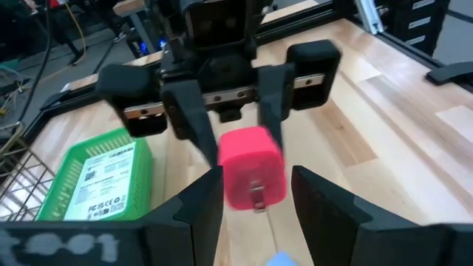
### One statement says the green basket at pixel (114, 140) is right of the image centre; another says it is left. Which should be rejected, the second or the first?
the first

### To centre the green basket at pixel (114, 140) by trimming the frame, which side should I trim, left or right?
right

